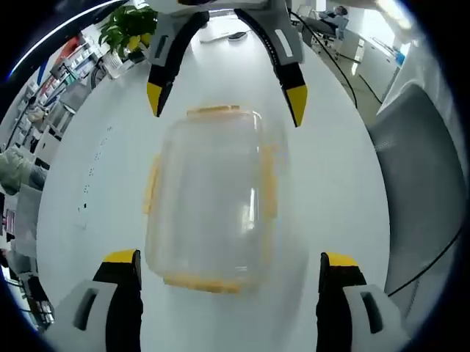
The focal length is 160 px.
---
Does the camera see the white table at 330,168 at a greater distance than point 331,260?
Yep
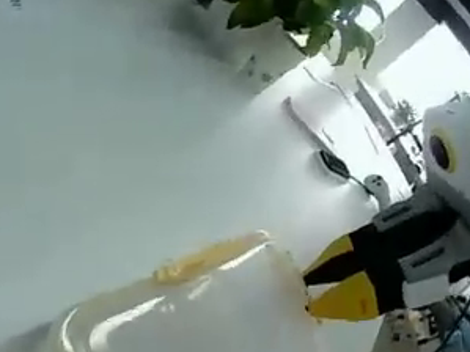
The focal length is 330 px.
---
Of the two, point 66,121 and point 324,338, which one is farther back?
Point 324,338
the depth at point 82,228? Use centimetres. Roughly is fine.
21 centimeters
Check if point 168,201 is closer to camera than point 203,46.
Yep
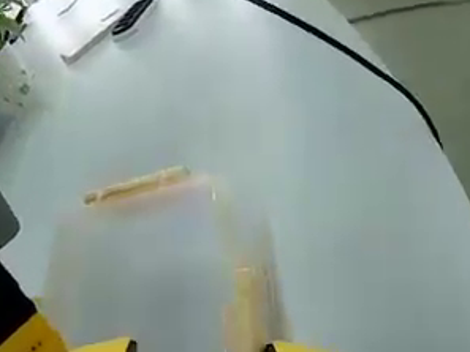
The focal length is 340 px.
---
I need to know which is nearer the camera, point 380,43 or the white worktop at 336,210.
The white worktop at 336,210
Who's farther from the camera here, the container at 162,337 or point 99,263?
Point 99,263
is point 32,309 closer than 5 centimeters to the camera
Nope
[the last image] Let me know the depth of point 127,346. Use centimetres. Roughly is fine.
10 centimeters
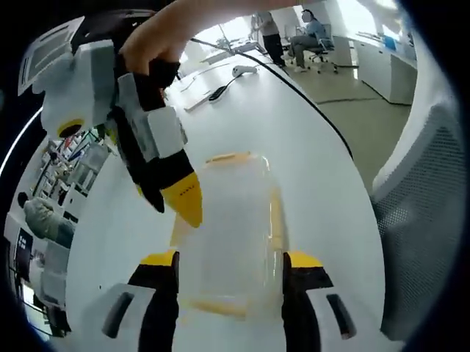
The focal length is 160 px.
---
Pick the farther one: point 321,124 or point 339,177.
Point 321,124
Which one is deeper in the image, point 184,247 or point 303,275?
Point 184,247
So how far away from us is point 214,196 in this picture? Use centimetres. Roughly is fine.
26 centimeters
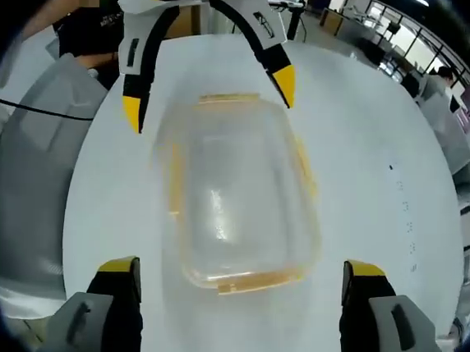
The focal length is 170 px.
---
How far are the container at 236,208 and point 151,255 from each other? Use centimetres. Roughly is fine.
11 centimeters
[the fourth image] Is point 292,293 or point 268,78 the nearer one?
Point 292,293
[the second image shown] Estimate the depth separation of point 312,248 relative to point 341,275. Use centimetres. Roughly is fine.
18 centimeters
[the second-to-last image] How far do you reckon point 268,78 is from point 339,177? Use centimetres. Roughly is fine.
50 centimeters
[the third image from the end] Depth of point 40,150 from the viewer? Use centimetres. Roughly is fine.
39 centimeters
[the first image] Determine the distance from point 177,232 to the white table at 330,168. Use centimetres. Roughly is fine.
24 centimeters
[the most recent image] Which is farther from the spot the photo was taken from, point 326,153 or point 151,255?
Point 326,153
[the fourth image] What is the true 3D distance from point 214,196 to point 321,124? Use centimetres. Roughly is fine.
26 centimeters
